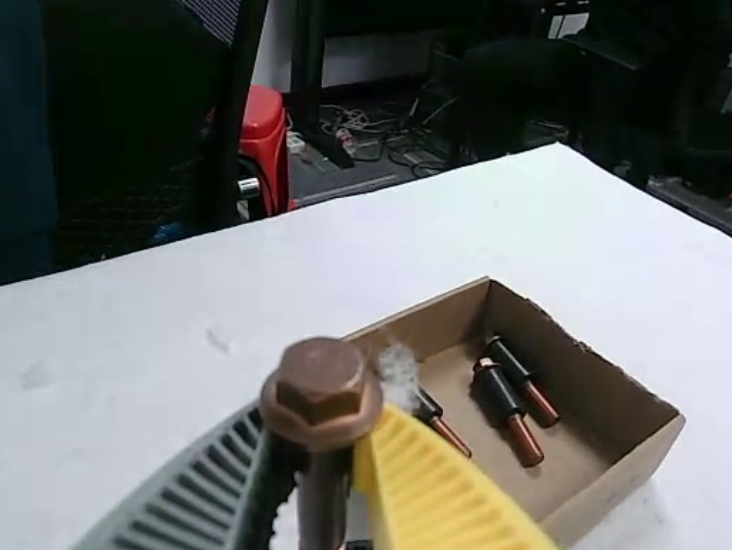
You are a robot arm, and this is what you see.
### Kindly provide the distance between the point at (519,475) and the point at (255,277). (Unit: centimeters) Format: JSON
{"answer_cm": 24.5}

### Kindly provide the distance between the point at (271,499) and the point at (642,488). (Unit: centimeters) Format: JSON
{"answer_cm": 34.7}

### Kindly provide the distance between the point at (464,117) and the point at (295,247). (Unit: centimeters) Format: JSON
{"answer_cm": 156.3}

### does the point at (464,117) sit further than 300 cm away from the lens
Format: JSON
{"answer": false}

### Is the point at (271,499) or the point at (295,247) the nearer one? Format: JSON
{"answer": "point at (271,499)"}

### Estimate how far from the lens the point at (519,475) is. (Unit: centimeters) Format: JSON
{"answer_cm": 37.1}

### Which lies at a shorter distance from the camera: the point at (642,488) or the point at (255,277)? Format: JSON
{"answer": "point at (642,488)"}

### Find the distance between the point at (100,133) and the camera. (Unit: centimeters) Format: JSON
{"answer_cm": 62.8}

